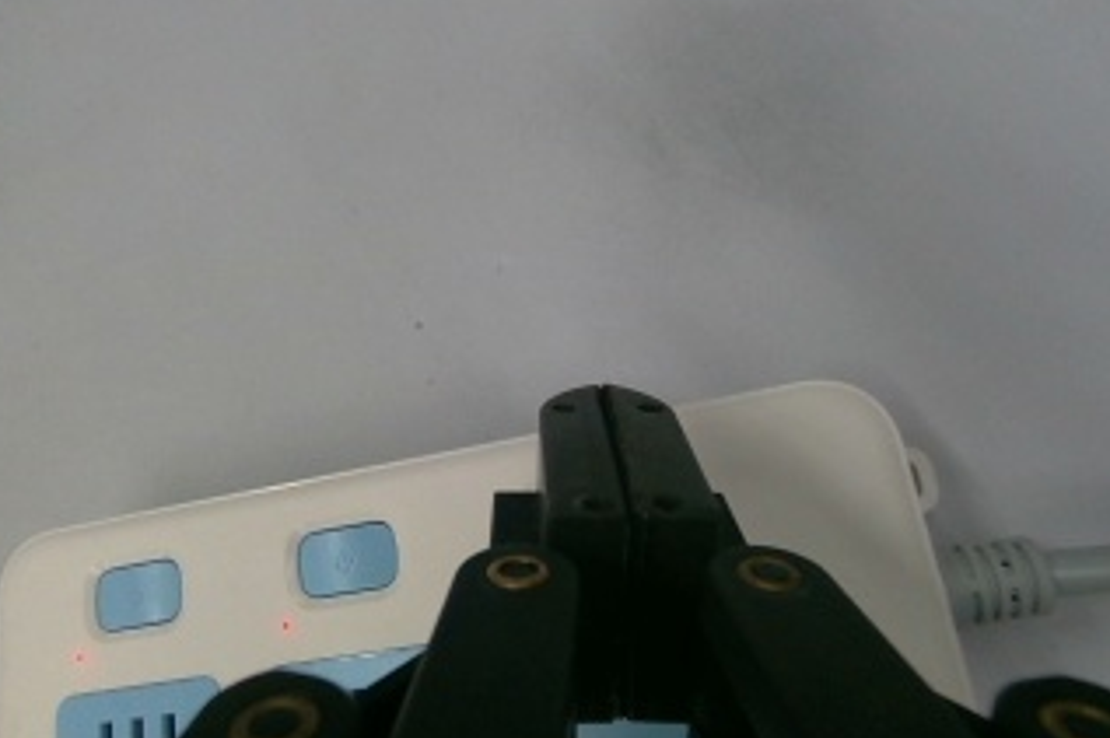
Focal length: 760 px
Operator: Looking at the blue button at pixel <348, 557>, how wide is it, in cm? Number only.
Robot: 1.1
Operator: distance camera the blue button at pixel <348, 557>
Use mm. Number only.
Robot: 131
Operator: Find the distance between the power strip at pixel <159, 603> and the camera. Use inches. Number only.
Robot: 5.4
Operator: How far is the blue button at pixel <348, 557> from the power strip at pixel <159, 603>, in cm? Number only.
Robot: 3.8
